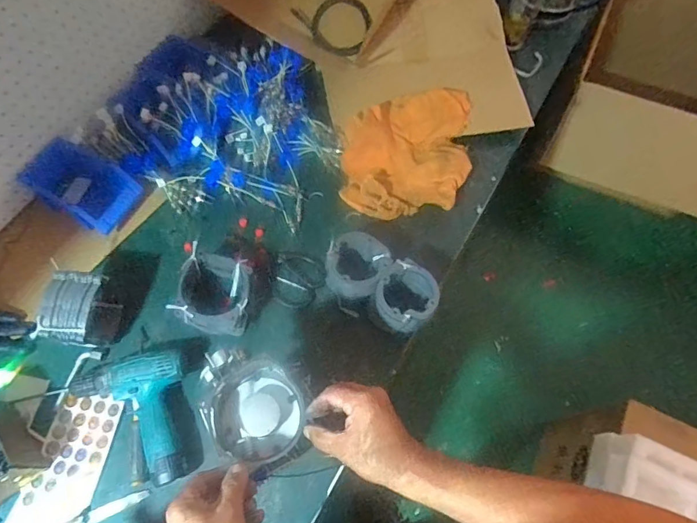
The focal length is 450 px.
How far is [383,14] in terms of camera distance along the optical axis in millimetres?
954

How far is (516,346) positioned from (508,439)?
306 mm

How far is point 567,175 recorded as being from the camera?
164.1 centimetres

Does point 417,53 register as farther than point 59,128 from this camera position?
Yes

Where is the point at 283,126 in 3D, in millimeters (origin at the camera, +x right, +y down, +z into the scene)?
(-132, -267, 911)

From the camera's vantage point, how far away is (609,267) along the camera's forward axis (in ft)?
5.39

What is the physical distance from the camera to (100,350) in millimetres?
736

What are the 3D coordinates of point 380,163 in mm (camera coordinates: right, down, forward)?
(60, -192, 905)

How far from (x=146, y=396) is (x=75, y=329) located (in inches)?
5.79

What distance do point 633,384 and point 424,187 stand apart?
1.16 m

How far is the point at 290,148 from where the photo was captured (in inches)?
36.10

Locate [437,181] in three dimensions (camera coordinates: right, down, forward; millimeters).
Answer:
(167, -152, 887)

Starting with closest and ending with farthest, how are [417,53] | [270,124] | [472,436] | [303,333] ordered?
[303,333]
[270,124]
[417,53]
[472,436]

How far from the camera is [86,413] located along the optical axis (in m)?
0.70

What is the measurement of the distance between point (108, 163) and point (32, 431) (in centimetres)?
48.7

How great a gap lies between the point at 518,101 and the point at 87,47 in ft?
2.84

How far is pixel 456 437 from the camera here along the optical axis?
4.643 ft

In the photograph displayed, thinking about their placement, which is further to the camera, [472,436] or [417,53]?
[472,436]

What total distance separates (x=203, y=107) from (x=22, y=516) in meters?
0.76

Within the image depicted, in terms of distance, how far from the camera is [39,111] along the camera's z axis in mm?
796

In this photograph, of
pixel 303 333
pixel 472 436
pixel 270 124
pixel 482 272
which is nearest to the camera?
pixel 303 333

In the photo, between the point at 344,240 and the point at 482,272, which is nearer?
the point at 344,240

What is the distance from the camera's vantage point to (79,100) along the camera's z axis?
85.1 cm
